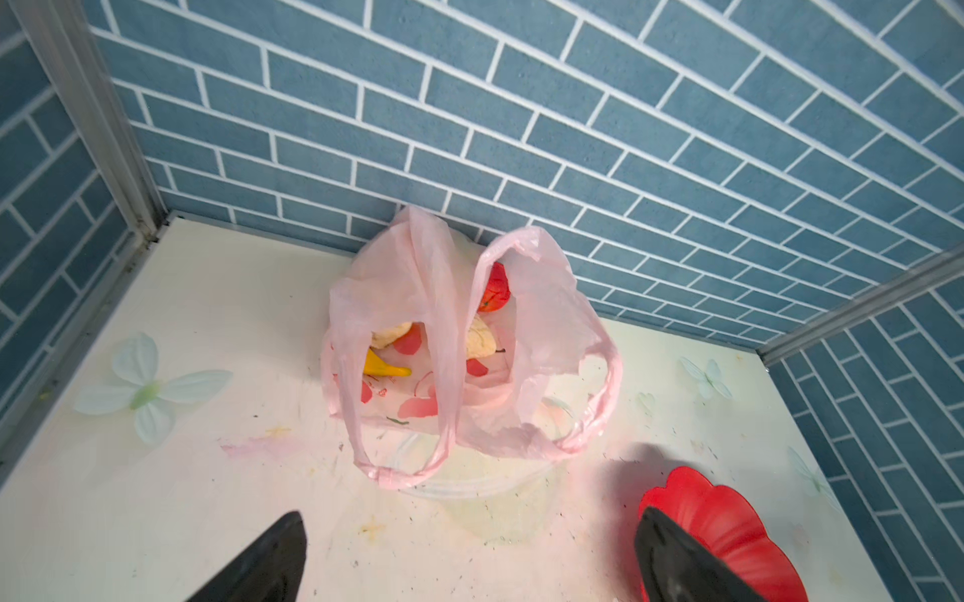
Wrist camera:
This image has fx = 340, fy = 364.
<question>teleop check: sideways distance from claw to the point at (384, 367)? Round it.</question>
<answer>Roughly 10 cm to the left.</answer>
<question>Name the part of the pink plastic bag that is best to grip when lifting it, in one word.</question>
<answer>Handles</answer>
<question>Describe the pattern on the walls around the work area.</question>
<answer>Blue bricks with white lines</answer>
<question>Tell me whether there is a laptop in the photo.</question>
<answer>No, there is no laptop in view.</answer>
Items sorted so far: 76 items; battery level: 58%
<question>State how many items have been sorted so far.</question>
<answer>76 items</answer>
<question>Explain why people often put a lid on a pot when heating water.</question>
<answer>A lid traps heat, so the water boils faster and uses less energy.</answer>
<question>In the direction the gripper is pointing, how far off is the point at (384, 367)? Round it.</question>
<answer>Still 29 cm.</answer>
